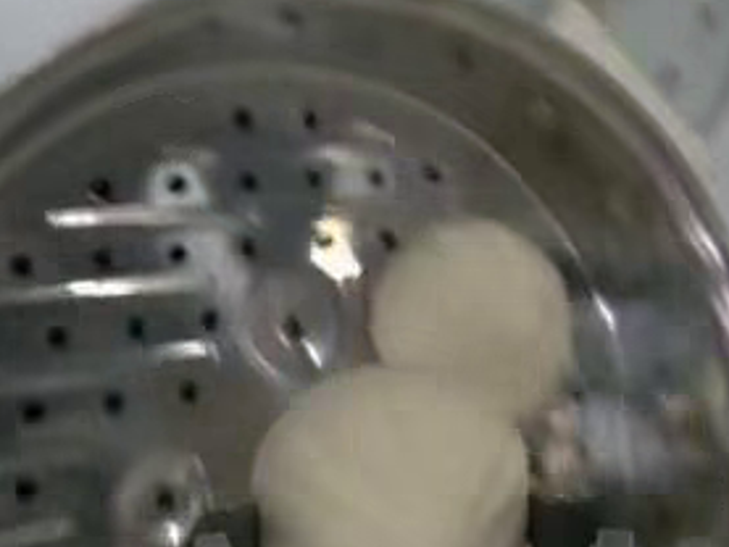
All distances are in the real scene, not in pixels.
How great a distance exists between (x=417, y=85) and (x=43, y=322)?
15.4cm

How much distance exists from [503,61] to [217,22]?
94 mm

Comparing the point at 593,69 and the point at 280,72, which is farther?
the point at 280,72

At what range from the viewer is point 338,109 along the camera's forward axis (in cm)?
32.2

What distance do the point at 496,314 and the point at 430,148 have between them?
0.078 m

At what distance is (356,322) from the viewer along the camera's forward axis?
318 millimetres

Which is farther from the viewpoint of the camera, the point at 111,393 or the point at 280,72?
the point at 280,72

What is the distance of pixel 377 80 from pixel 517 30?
6.6cm

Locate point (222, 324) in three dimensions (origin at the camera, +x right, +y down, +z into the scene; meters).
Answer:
(-0.049, 0.018, 0.297)

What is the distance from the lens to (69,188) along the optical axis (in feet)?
0.914

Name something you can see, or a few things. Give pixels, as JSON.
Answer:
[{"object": "cream-white baozi", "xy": [393, 453]}]

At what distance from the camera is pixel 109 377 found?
0.917 feet

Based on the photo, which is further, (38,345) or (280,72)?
(280,72)

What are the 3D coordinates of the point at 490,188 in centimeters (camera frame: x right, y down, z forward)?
(5.0, -3.3, 34.5)

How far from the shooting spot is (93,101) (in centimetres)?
27.6

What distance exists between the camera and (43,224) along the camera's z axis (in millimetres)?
274

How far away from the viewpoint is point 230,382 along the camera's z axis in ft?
0.971

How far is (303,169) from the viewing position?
12.40 inches
